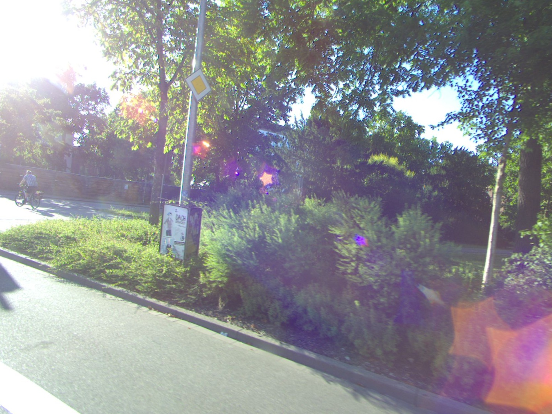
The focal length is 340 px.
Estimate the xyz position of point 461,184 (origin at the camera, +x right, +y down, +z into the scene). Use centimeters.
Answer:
(1916, -228, 3410)

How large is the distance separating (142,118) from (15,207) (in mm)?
13558

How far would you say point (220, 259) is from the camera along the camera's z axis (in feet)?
15.6

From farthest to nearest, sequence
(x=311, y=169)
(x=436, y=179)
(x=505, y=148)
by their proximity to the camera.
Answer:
(x=436, y=179) > (x=311, y=169) > (x=505, y=148)

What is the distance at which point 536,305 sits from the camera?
11.4 feet

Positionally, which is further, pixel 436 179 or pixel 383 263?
pixel 436 179

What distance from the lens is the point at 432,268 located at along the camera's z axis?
3.48 metres

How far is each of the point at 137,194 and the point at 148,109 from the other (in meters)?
29.6

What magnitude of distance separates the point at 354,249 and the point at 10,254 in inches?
259

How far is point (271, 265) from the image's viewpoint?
4868 mm

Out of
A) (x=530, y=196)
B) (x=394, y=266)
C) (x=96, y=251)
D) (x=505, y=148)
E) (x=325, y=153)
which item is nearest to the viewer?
(x=394, y=266)

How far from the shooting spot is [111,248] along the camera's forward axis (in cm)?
643

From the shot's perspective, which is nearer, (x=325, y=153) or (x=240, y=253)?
(x=240, y=253)

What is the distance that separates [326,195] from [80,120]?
45.3 meters

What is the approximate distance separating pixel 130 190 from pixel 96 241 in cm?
3160

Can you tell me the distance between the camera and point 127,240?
8145mm

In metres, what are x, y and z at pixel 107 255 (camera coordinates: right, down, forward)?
(-2.86, 0.79, 5.98)

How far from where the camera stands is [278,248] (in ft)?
14.7

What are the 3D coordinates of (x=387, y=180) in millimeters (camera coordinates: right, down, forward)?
(8938, -1999, 26812)

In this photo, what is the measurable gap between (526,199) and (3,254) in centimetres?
1400

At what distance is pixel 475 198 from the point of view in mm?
33561

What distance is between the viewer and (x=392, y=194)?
25555mm

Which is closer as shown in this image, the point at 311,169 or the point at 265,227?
the point at 265,227
